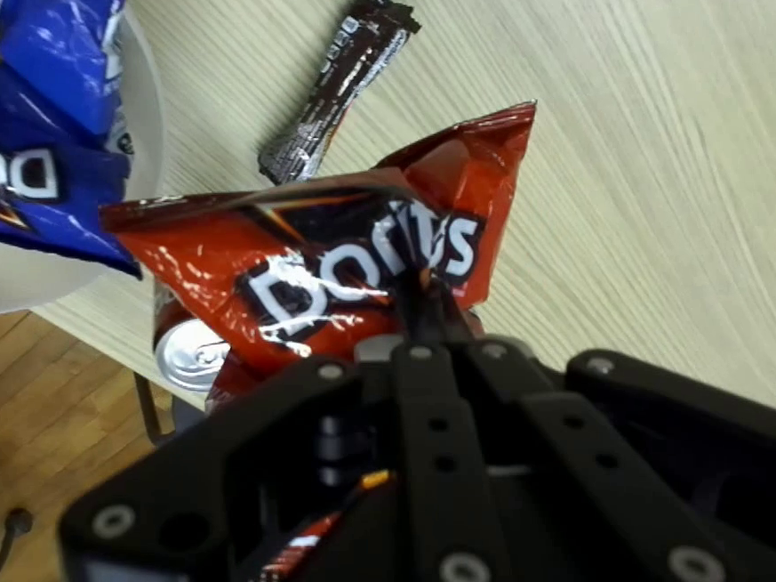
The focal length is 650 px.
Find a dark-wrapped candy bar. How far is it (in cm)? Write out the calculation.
Pixel: (341, 88)
Edges: (267, 177), (395, 2)
Span in the image = sqrt((395 - 267)^2 + (177 - 2)^2) = 217 px
Physical span ≈ 12.1 cm
Distance from the camera = focal length * physical span / span in the image = 650 * 12.1 / 217 = 36.2 cm
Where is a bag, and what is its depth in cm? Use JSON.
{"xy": [208, 262], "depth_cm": 16.3}
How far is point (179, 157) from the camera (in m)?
0.395
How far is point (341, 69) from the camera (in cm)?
36.4
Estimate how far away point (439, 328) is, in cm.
14.1
